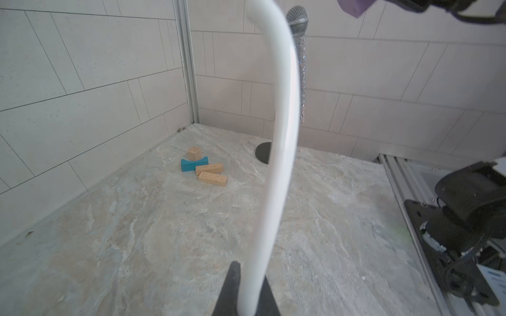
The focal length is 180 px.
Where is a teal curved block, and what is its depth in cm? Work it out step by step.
Location: (188, 165)
Edges: (181, 165), (208, 162)
Span in the image = sqrt((208 - 181)**2 + (165 - 162)**2) = 27 px
Real span ~ 7.1 cm
Depth = focal length * real span / span in the image = 180 * 7.1 / 27 = 47.3 cm
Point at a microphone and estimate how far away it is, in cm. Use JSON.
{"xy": [297, 20], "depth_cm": 36.1}
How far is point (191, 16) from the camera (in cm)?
60.9
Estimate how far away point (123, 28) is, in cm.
43.7
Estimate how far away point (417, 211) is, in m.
0.403
